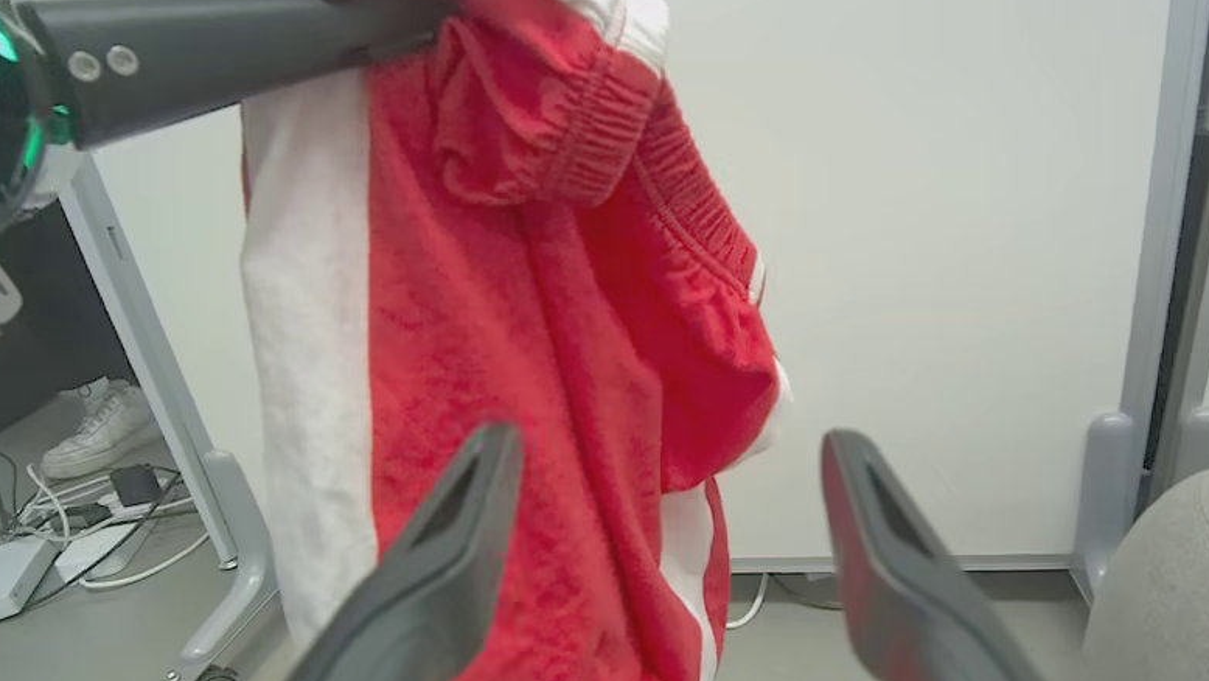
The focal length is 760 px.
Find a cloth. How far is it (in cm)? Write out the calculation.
Pixel: (499, 257)
Edge pixels: (263, 393), (769, 345)
Apparent size = √((769 − 263)² + (393 − 345)²) = 508 px
True size ≈ 11.8 cm
Distance = focal length × true size / apparent size = 760 × 11.8 / 508 = 17.7 cm
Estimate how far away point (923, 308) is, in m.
0.674
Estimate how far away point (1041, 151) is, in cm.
60.1
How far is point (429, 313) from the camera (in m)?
0.167
